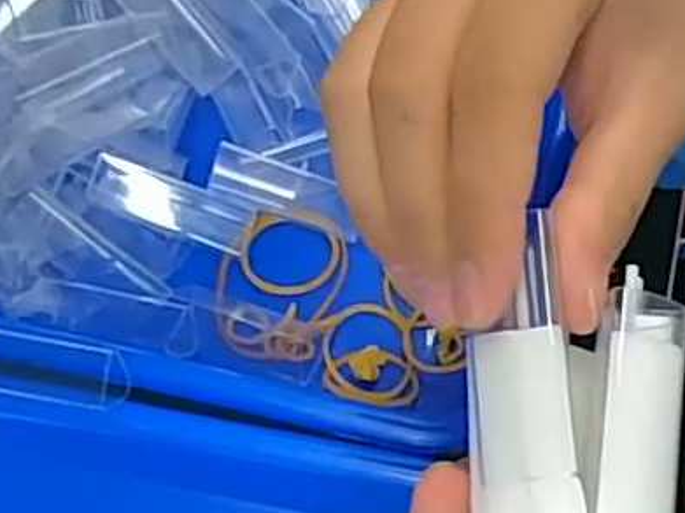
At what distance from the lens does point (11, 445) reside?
13.14 inches

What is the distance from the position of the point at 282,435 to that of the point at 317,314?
0.181 ft

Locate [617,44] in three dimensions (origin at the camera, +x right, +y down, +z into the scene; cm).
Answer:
(5.8, -4.5, 20.6)

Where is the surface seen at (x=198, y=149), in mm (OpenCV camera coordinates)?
(-51, -38, 379)

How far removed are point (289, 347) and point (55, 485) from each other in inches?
3.42

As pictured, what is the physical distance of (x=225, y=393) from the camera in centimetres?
31.6

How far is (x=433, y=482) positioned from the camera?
199 mm

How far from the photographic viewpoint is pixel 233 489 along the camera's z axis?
322 millimetres

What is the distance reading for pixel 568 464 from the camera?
17.9 centimetres

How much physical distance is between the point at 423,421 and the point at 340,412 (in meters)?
0.03

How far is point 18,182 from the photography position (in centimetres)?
36.0

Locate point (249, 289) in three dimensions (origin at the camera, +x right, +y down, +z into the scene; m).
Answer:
(-0.031, 0.012, 0.351)

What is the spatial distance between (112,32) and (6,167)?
2.32 inches

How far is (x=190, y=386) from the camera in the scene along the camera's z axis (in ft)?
1.04

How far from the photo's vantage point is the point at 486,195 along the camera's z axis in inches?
7.35

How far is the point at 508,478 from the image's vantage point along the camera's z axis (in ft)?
0.60
